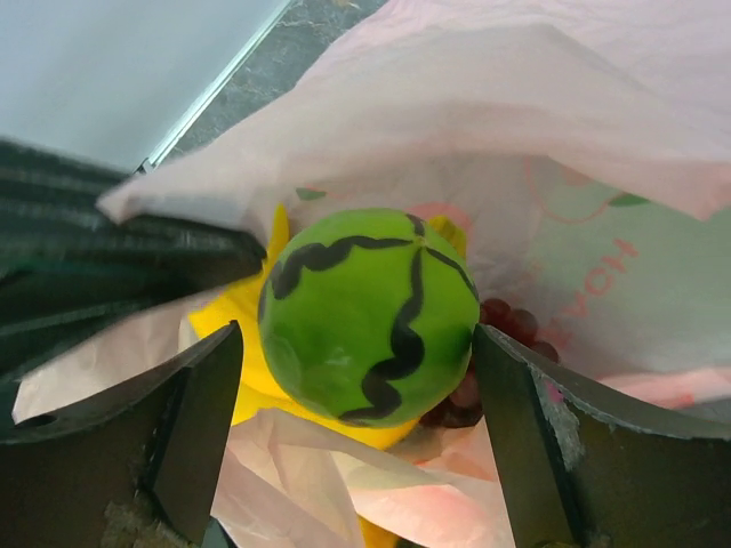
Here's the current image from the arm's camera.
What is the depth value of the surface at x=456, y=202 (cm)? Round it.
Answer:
31 centimetres
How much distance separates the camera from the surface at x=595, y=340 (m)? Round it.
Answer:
0.25 metres
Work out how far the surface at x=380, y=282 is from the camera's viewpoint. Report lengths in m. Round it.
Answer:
0.13 metres
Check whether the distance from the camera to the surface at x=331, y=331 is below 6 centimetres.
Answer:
no
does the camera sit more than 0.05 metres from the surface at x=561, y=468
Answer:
yes
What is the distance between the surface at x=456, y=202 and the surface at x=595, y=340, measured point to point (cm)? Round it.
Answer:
13 centimetres
